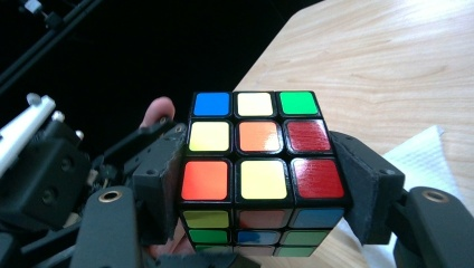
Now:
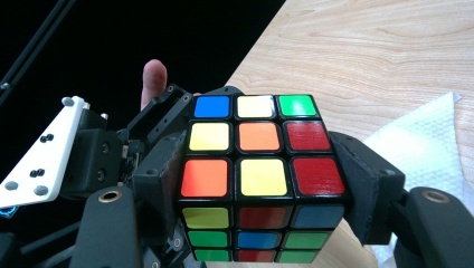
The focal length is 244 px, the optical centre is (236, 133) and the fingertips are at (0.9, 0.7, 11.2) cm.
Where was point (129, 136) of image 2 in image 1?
[102, 163]
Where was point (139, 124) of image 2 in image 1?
[118, 151]
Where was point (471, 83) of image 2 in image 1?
[449, 117]
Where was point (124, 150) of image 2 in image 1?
[92, 175]
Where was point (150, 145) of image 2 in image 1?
[125, 175]
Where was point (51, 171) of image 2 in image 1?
out of view
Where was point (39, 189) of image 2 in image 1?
out of view
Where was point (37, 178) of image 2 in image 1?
out of view
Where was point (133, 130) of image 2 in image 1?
[110, 157]
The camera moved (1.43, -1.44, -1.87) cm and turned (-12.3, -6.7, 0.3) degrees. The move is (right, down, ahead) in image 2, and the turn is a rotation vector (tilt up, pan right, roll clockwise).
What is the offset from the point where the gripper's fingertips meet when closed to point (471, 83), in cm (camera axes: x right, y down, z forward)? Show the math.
In image 1: (449, 117)
Lens distortion: small
With the camera's turn undone = (449, 117) rotated by (12.3, 6.7, -0.3) degrees = (516, 56)
Disparity in x = 516 - 471 = 45 px
Pixels from centre = 516 - 236 = 280 px
Depth = (focal length * move right - pixels from centre * move ahead) / disparity = (244 * 1.43 - 280 * (-1.87)) / 45 = (348.92 - (-523.6)) / 45 = 872.52 / 45 = 19.4 cm
Right of the camera ≈ 18.9 cm
Down from the camera ≈ -4.1 cm
Offset = (right, down, depth) - fingertips = (18.9, -4.1, 19.4) - (0.9, 0.7, 11.2) = (18.0, -4.8, 8.2) cm
Would the fingertips close on that exact spot? no
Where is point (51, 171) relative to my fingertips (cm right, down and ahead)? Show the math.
In image 1: out of view, so can't triangulate
Estimated depth ≈ 13.3 cm
Right of the camera = (x - centre x) * depth / focal length = (51 - 236) * 13.3 / 244 = -10.1 cm
Down from the camera = (y - centre y) * depth / focal length = (171 - 133) * 13.3 / 244 = 2.1 cm
Offset = (right, down, depth) - fingertips = (-10.1, 2.1, 13.3) - (0.9, 0.7, 11.2) = (-11.0, 1.4, 2.1) cm
Would the fingertips close on that exact spot? no
